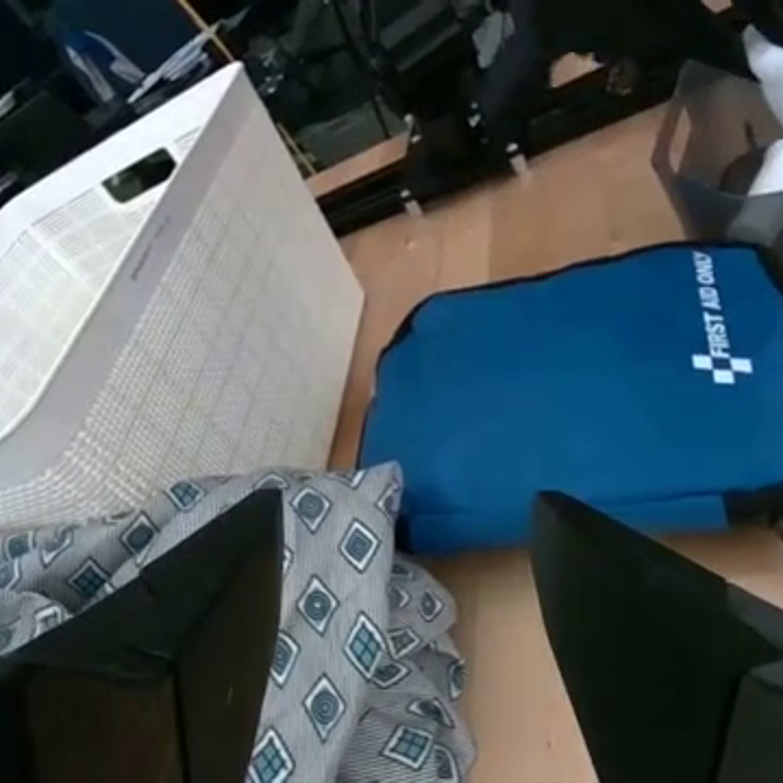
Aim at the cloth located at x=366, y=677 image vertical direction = down
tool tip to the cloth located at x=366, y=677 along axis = 14.2 cm
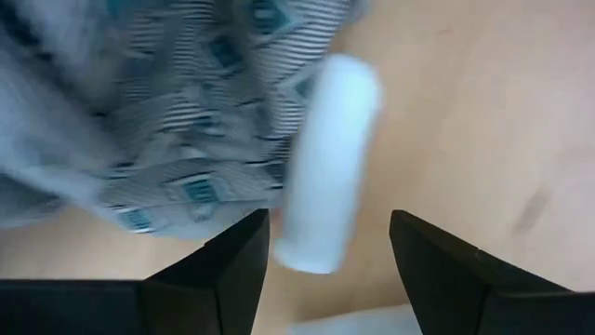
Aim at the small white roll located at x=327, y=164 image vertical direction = up
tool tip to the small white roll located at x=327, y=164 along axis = 2.7 cm
